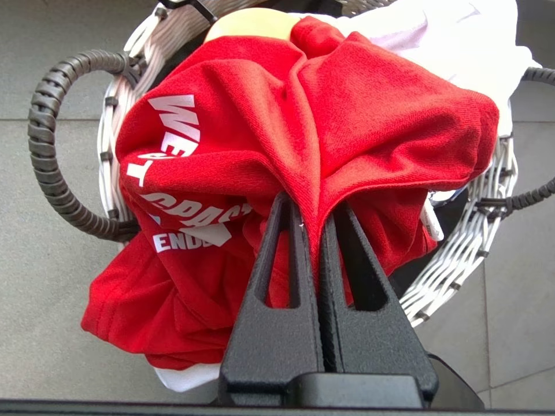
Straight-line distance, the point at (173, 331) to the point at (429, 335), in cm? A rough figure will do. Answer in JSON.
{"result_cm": 67}

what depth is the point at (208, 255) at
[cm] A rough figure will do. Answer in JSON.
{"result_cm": 21}

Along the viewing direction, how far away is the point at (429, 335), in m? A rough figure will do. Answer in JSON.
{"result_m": 0.76}

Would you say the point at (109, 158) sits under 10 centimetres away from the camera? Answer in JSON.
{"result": false}

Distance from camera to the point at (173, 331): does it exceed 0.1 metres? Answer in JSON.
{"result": true}

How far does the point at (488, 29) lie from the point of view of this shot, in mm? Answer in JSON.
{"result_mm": 354}

